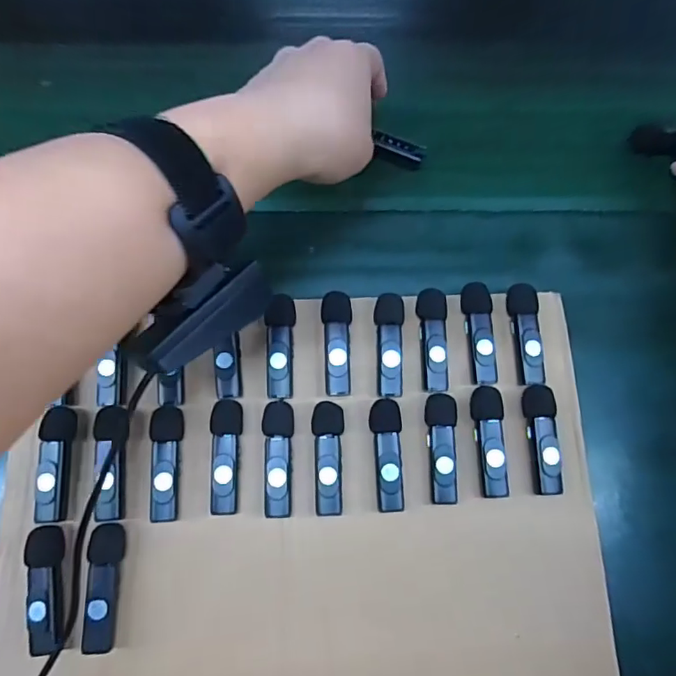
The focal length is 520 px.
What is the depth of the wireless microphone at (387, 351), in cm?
32.9
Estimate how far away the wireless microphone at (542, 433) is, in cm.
31.9
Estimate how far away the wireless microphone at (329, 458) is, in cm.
31.2
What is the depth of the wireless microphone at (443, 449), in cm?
31.6
